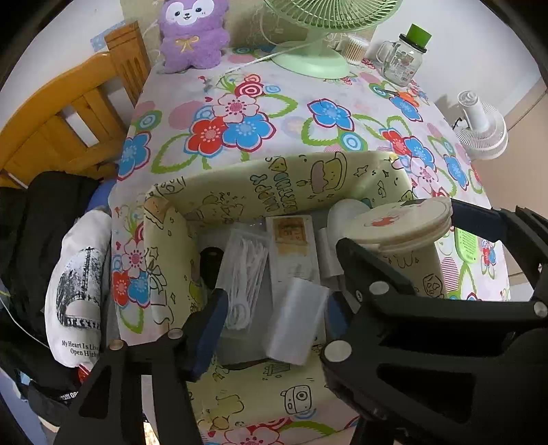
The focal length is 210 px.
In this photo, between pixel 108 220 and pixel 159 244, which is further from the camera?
pixel 108 220

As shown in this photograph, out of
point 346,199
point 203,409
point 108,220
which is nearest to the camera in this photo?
point 203,409

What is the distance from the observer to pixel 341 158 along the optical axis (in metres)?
0.140

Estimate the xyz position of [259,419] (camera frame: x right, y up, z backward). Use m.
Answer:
(-0.009, -0.100, -0.085)

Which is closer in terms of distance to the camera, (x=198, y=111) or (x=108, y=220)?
(x=198, y=111)

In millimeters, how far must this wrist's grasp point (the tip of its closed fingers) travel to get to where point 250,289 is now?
34

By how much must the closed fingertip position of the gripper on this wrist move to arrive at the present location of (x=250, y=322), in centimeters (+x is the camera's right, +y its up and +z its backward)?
(-1.9, -2.8, -1.9)

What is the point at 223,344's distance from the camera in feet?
0.575

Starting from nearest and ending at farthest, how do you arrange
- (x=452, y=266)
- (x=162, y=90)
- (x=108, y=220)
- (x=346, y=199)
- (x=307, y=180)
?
1. (x=307, y=180)
2. (x=346, y=199)
3. (x=452, y=266)
4. (x=162, y=90)
5. (x=108, y=220)

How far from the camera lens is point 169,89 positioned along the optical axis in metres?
0.271

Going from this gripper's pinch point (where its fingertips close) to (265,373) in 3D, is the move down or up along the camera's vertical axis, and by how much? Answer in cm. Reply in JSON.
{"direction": "down", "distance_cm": 6.7}

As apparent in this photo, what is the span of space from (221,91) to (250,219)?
24.9 centimetres

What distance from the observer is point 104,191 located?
0.507 m

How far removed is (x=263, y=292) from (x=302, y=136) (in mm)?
206

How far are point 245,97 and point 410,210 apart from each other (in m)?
0.295

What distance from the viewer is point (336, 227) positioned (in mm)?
171

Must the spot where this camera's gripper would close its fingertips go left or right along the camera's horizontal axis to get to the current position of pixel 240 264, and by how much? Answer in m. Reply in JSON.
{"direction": "left", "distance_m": 0.027}

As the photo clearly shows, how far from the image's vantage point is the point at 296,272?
179 mm

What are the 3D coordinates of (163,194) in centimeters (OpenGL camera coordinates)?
(-7.3, 2.8, -11.9)

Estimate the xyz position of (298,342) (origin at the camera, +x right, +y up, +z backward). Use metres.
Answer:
(0.015, -0.071, -0.132)

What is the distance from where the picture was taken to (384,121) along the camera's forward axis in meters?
0.296

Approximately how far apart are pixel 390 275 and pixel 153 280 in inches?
4.54

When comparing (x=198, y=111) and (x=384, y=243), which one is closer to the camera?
(x=384, y=243)

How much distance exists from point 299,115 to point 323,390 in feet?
1.058

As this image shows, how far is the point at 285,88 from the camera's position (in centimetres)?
28.9

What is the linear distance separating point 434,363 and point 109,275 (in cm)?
49.9

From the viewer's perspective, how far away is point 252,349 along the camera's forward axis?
0.176 meters
